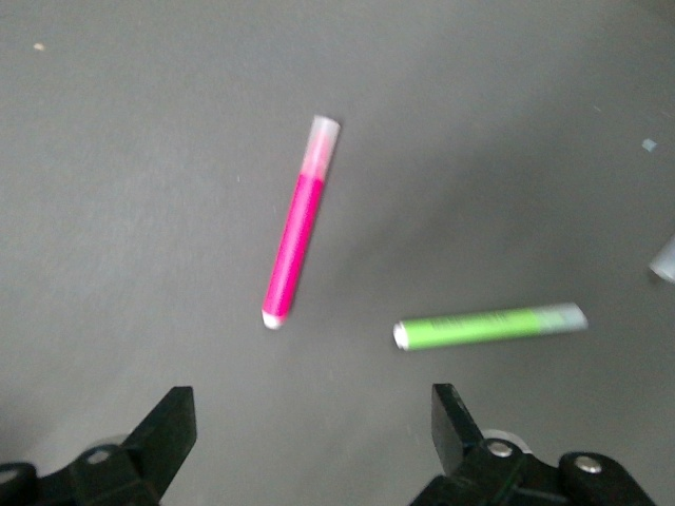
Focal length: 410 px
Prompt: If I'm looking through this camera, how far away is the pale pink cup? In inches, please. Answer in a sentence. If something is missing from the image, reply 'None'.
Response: None

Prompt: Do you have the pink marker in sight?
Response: yes

